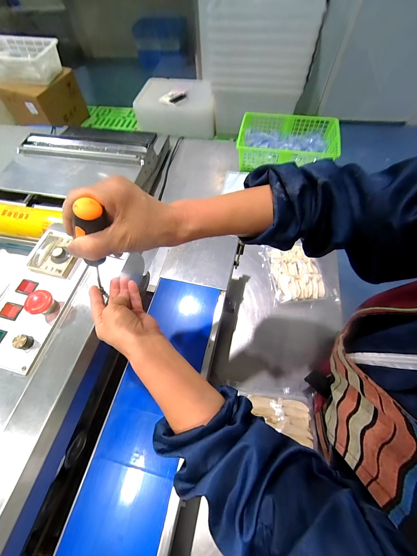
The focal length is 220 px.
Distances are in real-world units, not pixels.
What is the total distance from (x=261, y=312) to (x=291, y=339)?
0.100 metres

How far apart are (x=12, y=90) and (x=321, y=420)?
291.8 centimetres

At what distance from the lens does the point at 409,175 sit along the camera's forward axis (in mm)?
210

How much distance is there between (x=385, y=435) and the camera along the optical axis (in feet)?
0.635

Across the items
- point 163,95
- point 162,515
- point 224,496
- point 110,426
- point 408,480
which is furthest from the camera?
point 163,95

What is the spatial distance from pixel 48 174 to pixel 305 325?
93.2 cm

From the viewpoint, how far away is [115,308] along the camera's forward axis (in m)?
0.299

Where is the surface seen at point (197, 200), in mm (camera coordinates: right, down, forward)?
(-13, -93, 268)

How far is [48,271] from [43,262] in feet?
0.067

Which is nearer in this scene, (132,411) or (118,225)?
(118,225)

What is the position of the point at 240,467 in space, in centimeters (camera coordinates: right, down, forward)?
(3.3, 19.3, 22.7)

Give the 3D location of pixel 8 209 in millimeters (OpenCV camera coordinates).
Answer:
(-574, -196, 638)

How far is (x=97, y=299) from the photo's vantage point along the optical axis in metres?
0.344

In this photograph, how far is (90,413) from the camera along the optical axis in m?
0.378

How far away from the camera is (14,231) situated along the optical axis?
65.0 centimetres

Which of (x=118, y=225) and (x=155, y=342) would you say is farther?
(x=155, y=342)

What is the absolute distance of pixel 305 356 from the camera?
1.792 ft

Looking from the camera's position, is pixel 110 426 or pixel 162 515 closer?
pixel 110 426

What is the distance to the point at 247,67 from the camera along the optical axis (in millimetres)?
1815

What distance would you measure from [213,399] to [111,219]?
9.51 inches

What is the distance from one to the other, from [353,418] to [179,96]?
2748mm

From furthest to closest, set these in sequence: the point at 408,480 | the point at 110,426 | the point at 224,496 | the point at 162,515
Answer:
the point at 162,515, the point at 110,426, the point at 224,496, the point at 408,480

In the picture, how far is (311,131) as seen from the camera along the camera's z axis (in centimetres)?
85.4
